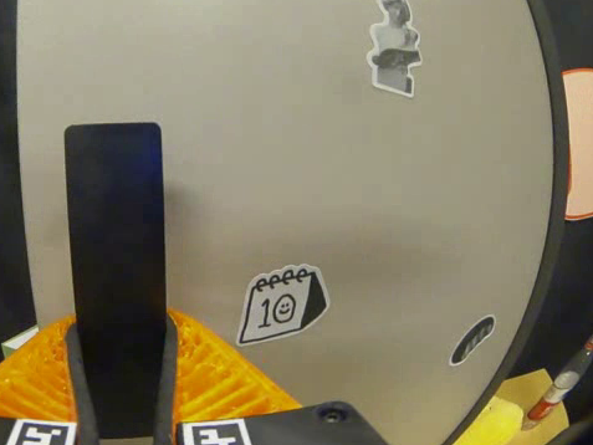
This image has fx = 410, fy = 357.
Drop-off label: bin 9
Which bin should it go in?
Bin 9
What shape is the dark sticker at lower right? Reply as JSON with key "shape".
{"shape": "oval"}
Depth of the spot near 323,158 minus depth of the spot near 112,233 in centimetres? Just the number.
6.1
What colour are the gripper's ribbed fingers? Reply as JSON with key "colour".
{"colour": "orange"}
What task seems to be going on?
The gripper seems to be handling a black rectangular object over a grey surface with stickers.
